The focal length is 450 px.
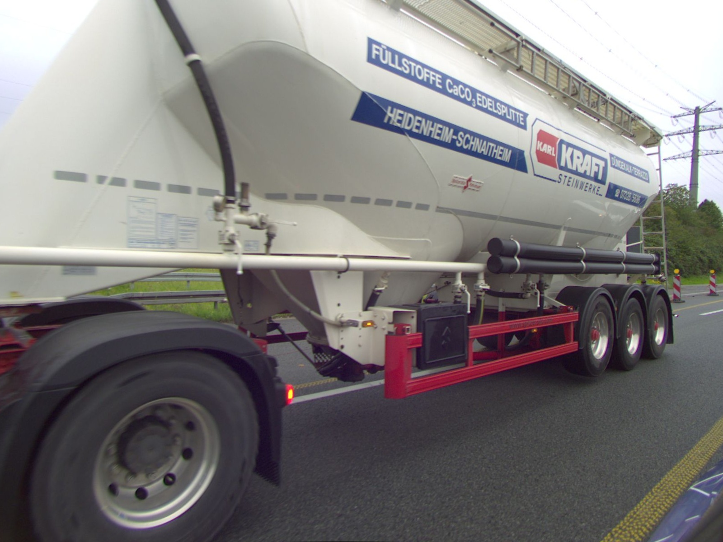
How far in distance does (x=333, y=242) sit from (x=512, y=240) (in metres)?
2.11

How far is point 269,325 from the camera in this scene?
486cm

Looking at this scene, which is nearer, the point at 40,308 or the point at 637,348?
the point at 40,308

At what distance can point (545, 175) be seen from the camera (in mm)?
4725

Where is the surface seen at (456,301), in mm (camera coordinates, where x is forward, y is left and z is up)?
(6934, -1450, -440)

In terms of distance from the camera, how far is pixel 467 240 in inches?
174

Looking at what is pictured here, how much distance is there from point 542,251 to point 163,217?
3801mm

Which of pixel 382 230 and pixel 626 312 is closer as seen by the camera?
pixel 382 230

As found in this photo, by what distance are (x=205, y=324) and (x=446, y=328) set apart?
4.34 meters

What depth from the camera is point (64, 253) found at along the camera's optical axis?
7.65 feet

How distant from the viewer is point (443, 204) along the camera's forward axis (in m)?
3.81

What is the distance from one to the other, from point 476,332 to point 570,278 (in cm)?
177

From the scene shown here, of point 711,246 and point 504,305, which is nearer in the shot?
point 504,305

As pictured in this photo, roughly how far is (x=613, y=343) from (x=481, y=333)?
2067 mm

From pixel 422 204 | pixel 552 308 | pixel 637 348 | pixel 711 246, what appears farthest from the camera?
pixel 711 246

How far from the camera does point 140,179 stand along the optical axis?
104 inches

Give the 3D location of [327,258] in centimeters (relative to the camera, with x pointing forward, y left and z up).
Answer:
(318, 24, 9)

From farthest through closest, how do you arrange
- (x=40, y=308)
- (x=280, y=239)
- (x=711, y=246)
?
(x=711, y=246) → (x=280, y=239) → (x=40, y=308)

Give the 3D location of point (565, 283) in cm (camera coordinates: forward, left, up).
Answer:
(642, -286, -17)

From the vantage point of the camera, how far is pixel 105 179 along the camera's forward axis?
267 cm

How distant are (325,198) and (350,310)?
0.86 metres

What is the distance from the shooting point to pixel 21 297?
2395 millimetres

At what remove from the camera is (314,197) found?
3254 mm
